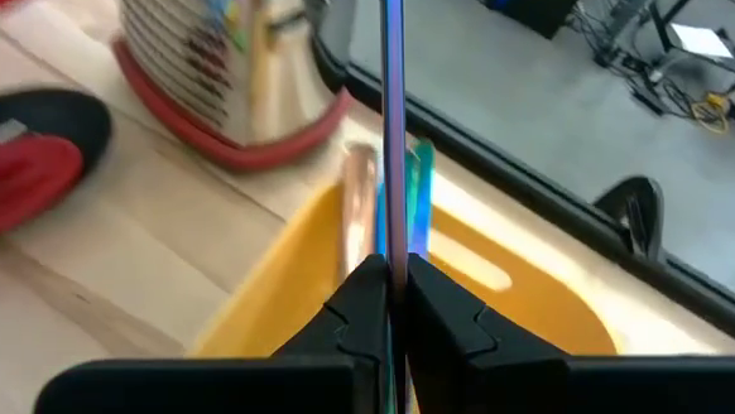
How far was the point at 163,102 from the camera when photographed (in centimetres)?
25.5

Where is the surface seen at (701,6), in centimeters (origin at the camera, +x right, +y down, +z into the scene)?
(237.7, -142.3, 291.9)

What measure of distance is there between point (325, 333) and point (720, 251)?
7.283 ft

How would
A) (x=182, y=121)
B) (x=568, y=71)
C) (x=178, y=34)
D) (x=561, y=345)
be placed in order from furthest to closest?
(x=568, y=71)
(x=182, y=121)
(x=178, y=34)
(x=561, y=345)

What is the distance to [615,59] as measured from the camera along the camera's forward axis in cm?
247.2

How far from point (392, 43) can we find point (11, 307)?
21.6cm

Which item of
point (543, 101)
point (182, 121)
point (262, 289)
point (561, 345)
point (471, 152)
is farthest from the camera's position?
point (543, 101)

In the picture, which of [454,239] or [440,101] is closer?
[454,239]

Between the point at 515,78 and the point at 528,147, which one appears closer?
the point at 528,147

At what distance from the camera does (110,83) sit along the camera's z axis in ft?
0.925

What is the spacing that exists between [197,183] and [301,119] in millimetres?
76

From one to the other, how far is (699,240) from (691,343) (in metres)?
1.856

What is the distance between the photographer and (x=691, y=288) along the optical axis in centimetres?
29.0

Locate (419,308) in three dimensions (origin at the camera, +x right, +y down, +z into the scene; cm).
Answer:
(1.1, 2.1, 8.4)

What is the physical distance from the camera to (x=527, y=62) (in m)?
2.208

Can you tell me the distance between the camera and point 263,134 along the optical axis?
9.73 inches

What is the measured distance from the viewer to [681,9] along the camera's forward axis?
275.0 cm

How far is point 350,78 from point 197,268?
190 mm

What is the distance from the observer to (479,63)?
2.085 m

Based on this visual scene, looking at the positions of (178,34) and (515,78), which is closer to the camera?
(178,34)

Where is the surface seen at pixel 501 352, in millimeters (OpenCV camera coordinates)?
(19, 21, 59)

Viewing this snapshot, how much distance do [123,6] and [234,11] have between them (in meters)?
0.106

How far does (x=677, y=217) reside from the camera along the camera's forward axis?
1764 mm
